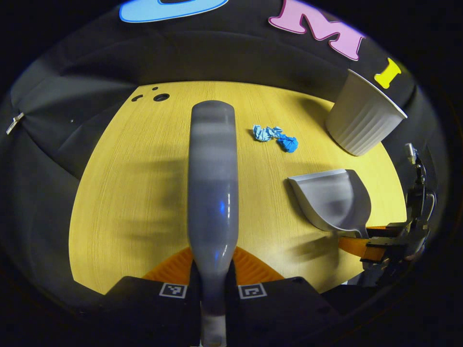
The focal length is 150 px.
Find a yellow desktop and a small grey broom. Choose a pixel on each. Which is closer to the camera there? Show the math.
Yellow desktop: at (132, 193), depth ≈ 25.3 cm
Small grey broom: at (212, 179), depth ≈ 10.7 cm
Compare the depths: 10.7 < 25.3
Closer to the camera: small grey broom
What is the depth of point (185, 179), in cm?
27.5
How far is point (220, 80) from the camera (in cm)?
46.7
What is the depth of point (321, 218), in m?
0.20
